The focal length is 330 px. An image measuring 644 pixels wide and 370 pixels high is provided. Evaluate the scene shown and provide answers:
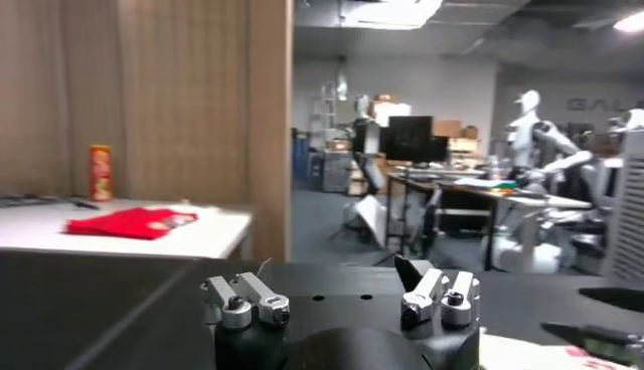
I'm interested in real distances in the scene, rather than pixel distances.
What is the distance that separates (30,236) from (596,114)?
9.06 m

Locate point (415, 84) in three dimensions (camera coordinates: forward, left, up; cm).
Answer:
(773.9, -216.7, 236.9)

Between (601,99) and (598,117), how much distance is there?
0.37m

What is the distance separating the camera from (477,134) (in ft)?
23.48

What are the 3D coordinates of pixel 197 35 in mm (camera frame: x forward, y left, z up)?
(1370, 521, 626)

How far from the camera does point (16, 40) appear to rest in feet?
4.66

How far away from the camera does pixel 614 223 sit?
140.5cm

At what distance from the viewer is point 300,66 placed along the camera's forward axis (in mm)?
7858

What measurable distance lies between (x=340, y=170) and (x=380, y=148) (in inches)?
140.74

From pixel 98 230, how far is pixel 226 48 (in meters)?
0.93

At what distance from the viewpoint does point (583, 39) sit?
6746 mm

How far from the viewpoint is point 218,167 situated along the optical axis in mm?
1483

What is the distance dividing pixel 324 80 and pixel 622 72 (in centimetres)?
615.4

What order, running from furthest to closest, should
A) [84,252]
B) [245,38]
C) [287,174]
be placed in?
1. [245,38]
2. [287,174]
3. [84,252]

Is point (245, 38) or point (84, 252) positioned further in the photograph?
point (245, 38)

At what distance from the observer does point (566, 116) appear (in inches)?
280.19

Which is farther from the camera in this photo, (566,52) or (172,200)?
(566,52)

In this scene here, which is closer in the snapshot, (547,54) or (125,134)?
(125,134)

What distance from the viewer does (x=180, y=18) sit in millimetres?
1339

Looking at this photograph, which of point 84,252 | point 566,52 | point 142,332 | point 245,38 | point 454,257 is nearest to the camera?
point 142,332

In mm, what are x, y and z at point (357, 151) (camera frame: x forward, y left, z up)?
(3295, -348, 345)

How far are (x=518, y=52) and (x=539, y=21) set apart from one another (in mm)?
699

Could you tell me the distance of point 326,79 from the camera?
310.79 inches
